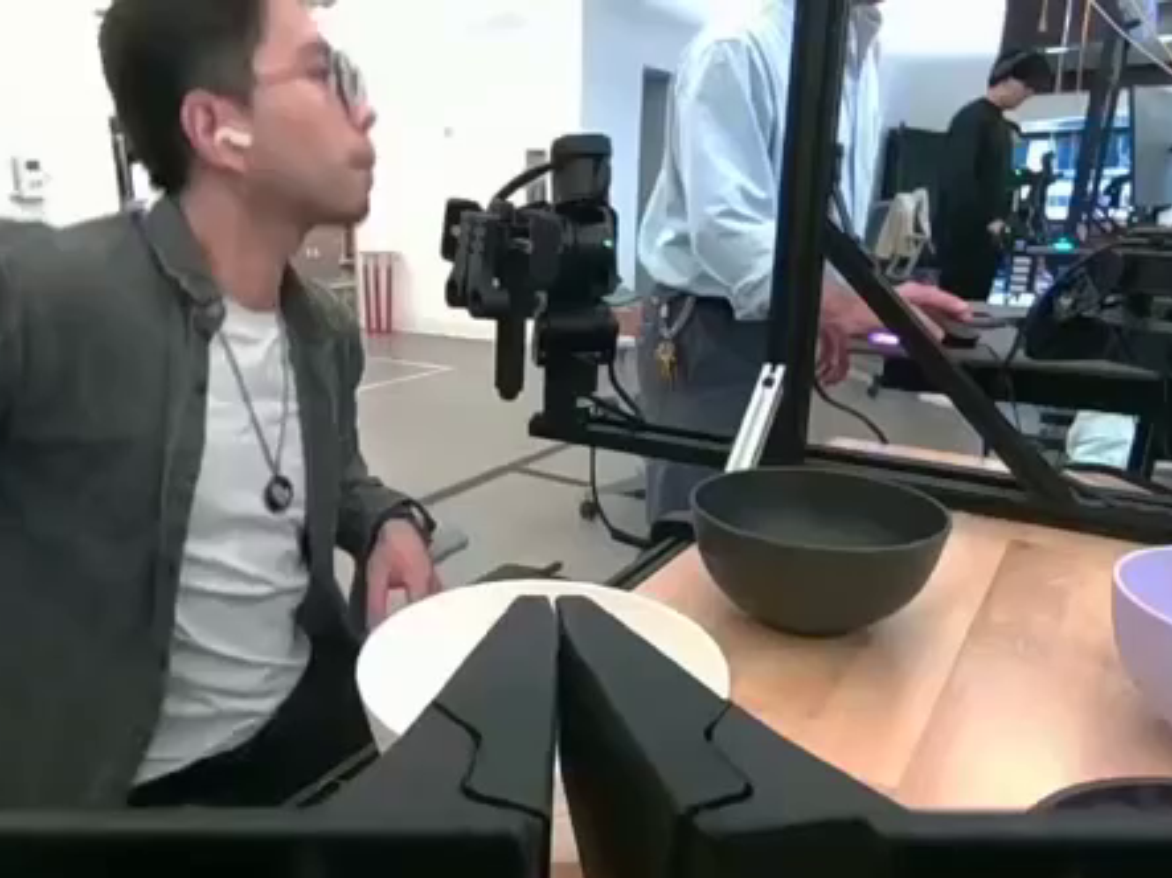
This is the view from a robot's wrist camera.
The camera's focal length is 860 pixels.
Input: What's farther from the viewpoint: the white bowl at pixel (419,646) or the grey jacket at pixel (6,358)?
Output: the grey jacket
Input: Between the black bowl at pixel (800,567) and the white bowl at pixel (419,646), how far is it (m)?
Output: 0.221 meters
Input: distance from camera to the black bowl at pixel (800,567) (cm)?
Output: 47.1 centimeters
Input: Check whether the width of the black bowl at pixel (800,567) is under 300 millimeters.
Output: yes
